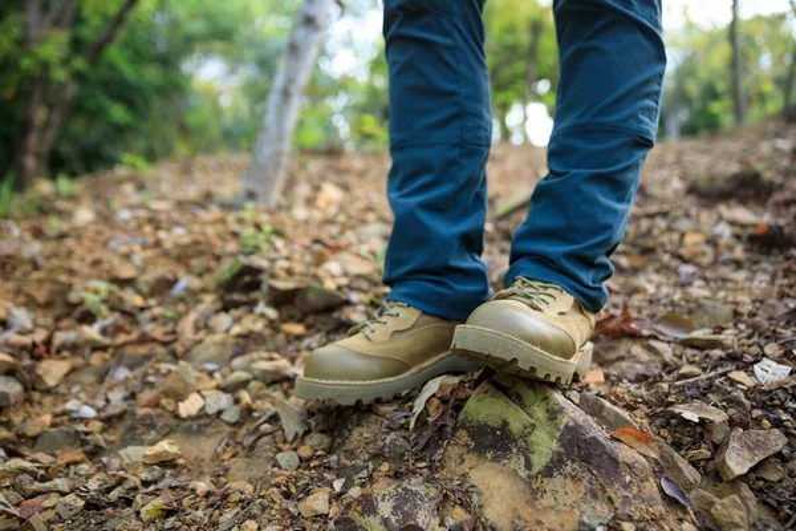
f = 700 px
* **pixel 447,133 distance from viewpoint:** 818mm
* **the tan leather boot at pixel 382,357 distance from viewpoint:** 809mm
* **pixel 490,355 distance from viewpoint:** 698mm
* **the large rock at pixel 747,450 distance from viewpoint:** 682mm
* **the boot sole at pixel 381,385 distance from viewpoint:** 804mm
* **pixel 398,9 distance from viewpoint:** 817mm
